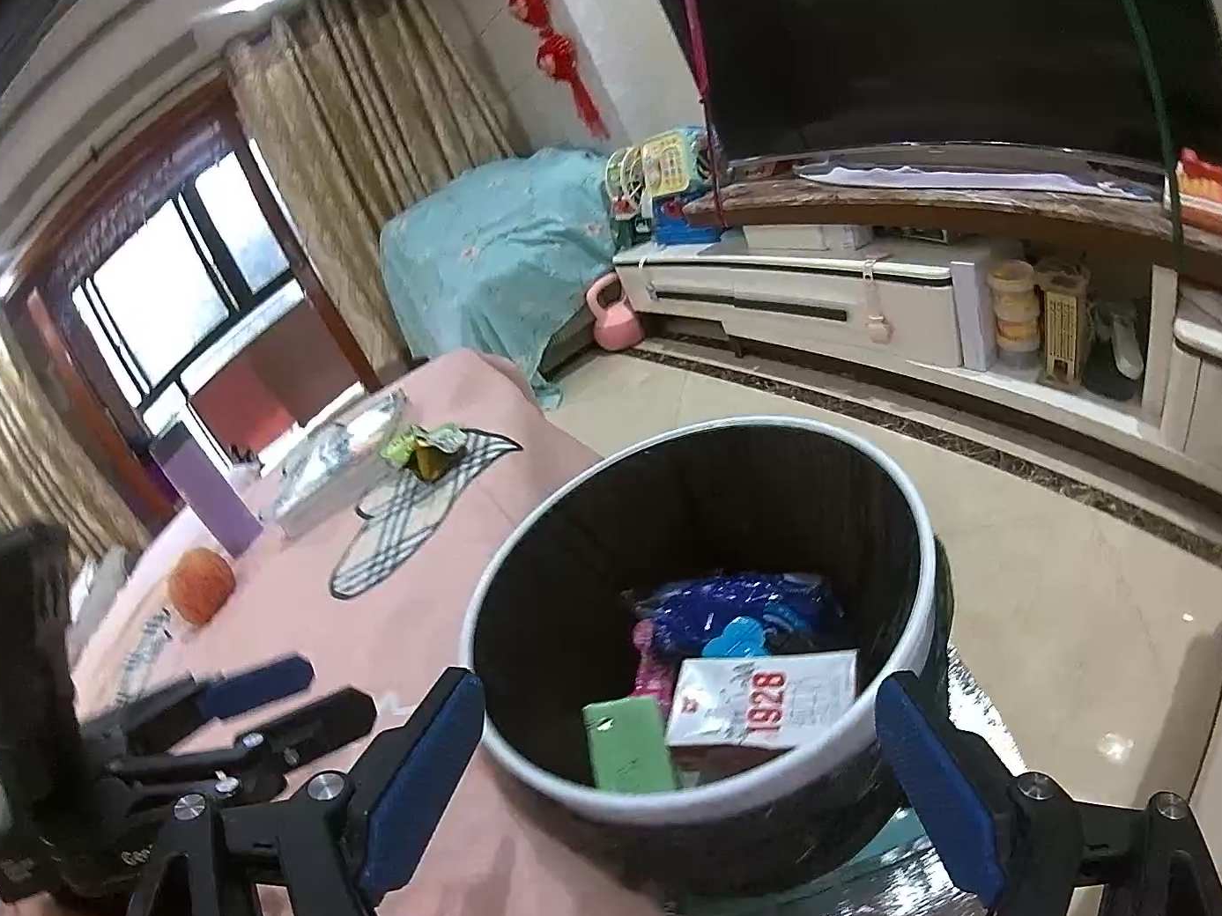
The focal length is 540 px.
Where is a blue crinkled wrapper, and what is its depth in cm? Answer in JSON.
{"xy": [736, 608], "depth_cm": 29.1}
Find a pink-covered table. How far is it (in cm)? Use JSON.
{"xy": [507, 890], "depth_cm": 16.4}
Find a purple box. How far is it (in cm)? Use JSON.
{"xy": [211, 493], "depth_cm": 49.3}
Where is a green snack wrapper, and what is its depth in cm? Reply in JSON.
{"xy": [423, 446], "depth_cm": 40.0}
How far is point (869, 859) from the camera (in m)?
0.326
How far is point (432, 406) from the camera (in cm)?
56.9
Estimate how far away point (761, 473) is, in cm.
28.3
